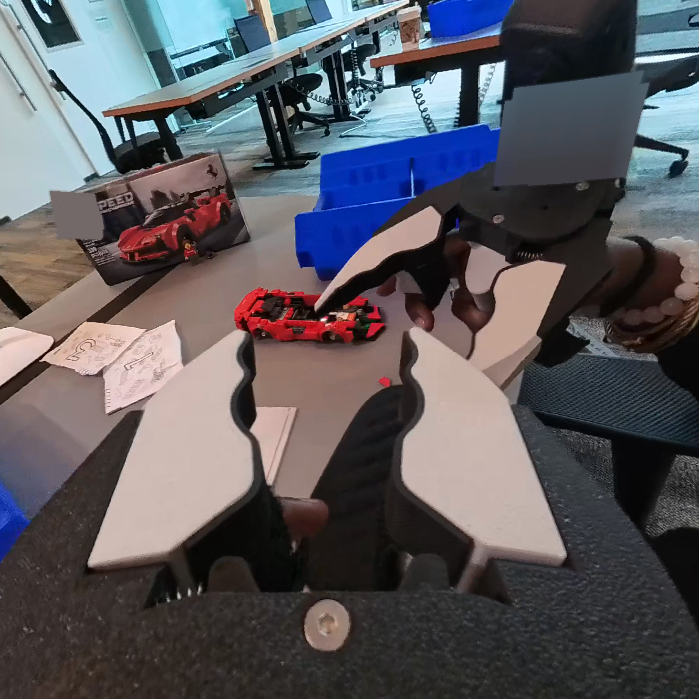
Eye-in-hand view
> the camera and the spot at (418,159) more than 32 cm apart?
yes
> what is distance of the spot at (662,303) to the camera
About 23.9 cm from the camera.
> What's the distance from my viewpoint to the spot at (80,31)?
I'd estimate 393.1 cm.
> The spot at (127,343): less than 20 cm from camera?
no
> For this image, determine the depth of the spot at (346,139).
Maybe 353.5 cm.
